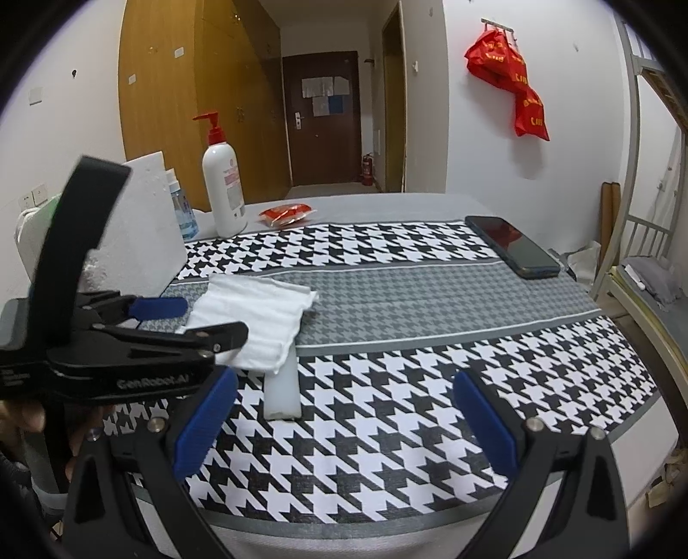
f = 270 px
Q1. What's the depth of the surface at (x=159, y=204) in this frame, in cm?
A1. 24.4 centimeters

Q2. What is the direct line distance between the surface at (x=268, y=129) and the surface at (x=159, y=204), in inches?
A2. 104.1 inches

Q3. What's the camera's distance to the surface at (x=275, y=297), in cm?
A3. 20.8 centimeters

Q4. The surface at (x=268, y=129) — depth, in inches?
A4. 89.6 inches

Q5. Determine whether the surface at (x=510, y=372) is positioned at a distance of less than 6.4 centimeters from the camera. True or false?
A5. false

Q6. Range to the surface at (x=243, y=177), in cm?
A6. 174.5 centimeters

